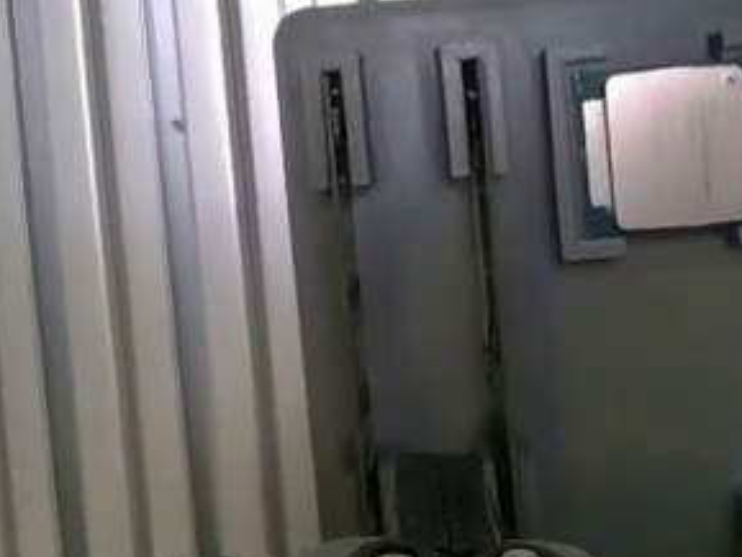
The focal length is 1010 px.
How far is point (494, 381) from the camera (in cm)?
28.2
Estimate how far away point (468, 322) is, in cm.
28.3
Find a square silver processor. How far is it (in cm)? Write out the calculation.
Position in the image: (686, 160)
Edges: (671, 67), (683, 226)
Size in pixels = √((683 - 671)² + (226 - 67)²) = 159 px
Physical size ≈ 4.2 cm
Depth = focal length · physical size / size in pixels = 1010 · 4.2 / 159 = 26.7 cm
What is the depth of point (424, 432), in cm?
28.4
